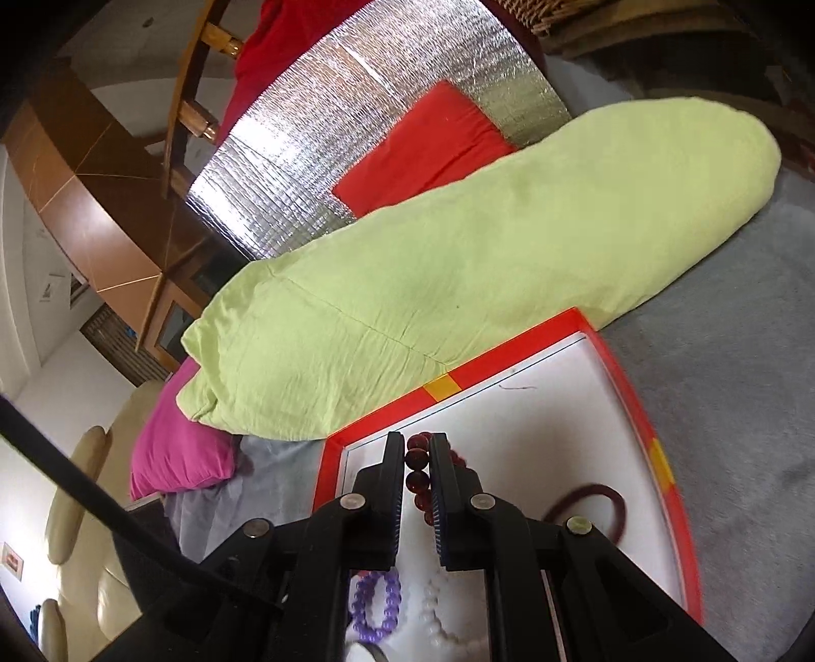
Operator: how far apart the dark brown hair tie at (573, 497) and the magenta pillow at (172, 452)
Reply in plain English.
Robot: Roughly 666mm in a straight line.
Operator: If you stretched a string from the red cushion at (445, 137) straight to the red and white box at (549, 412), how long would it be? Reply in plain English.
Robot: The distance is about 622mm.
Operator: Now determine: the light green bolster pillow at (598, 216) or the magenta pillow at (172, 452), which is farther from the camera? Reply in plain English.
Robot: The farther one is the magenta pillow.
